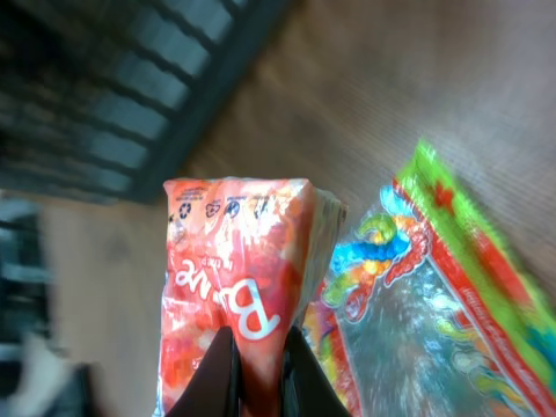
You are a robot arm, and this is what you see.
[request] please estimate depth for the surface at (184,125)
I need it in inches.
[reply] Around 14.7 in
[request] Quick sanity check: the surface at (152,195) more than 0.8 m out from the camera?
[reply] Nope
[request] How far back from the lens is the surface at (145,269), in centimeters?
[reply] Around 39.7 cm
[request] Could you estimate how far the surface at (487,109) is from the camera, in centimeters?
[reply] Around 20.7 cm
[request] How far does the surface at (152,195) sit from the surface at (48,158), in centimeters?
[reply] Around 11.5 cm
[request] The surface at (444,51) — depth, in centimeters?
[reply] Around 23.4 cm
